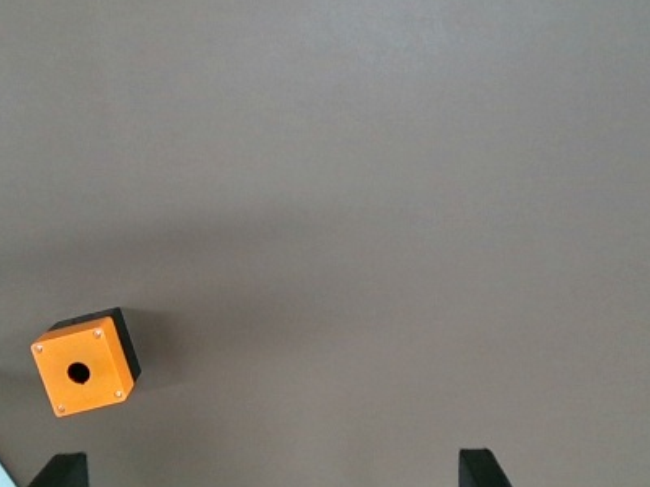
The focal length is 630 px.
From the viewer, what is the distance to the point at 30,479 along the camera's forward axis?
27.17 inches

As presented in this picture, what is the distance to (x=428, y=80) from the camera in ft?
2.008

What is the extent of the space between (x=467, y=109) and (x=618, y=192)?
0.180 metres

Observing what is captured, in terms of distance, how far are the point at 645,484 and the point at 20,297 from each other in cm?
71.8

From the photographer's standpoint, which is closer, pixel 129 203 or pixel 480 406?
pixel 129 203

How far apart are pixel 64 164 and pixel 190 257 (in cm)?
15.5

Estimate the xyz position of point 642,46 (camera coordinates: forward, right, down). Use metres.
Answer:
(0.611, 0.311, -0.193)

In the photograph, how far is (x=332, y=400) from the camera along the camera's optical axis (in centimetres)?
68.4

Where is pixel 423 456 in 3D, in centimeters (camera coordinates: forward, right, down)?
(70.2, 10.9, 23.7)

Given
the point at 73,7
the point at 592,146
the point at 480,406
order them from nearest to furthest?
the point at 73,7 < the point at 592,146 < the point at 480,406

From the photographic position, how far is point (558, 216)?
0.647m

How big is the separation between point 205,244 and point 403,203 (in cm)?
20.5

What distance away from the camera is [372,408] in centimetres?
68.7

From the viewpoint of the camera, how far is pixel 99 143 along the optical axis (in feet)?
2.015

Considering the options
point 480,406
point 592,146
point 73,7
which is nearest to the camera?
point 73,7

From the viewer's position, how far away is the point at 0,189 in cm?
62.0

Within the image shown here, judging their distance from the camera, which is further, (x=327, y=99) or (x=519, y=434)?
(x=519, y=434)

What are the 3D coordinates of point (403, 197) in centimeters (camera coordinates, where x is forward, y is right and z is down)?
(63.7, 7.9, -4.7)

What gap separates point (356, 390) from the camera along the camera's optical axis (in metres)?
0.682

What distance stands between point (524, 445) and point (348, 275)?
0.918 feet

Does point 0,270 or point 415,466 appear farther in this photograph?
point 415,466

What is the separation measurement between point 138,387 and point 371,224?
302 mm

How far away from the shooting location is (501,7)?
599 mm
